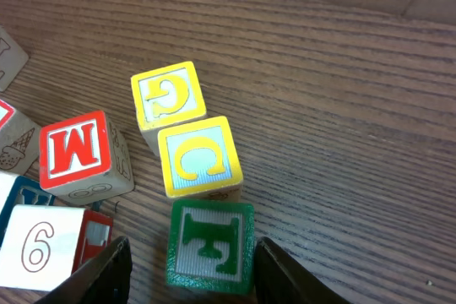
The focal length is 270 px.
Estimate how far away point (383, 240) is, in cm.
11.6
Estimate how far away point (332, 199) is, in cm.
12.5
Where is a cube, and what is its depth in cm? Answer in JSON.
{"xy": [165, 88], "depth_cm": 12.2}
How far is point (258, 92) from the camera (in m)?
0.151
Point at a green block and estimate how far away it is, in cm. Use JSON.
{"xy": [211, 236], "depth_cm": 9.6}
